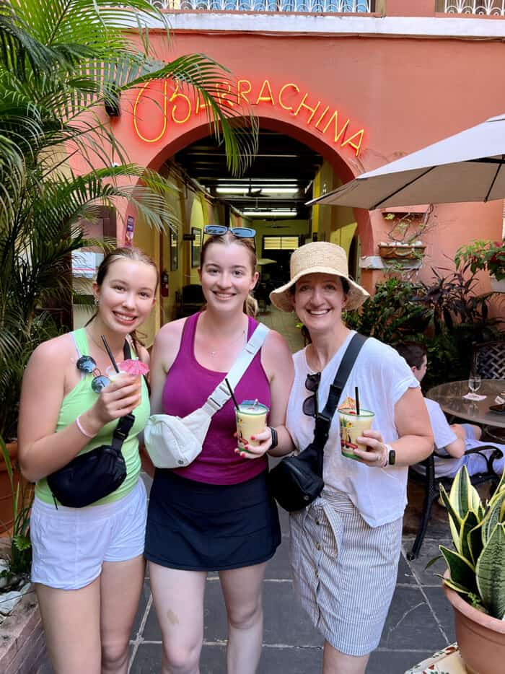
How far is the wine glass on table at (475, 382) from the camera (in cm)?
416.8
